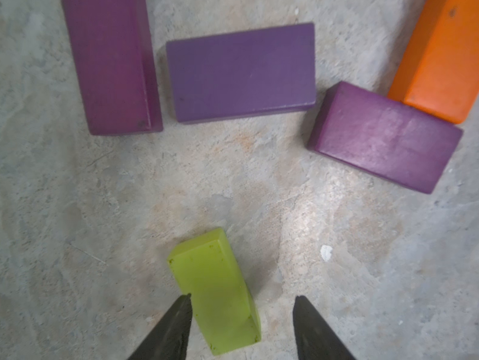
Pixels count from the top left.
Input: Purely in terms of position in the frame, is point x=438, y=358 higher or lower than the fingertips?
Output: Lower.
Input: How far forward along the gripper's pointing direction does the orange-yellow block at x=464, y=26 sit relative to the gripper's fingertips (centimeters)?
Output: 3.2 centimeters.
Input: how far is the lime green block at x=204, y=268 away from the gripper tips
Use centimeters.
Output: 2.4 centimeters.
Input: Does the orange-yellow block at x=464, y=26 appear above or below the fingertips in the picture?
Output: Above.
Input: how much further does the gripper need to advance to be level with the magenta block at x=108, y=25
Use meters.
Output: 0.035 meters.
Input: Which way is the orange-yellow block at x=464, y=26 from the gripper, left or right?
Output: Right.
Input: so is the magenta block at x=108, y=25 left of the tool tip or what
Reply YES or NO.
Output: YES.
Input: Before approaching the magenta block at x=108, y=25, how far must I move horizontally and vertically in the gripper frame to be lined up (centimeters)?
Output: Left: 5.3 centimeters / up: 10.5 centimeters.
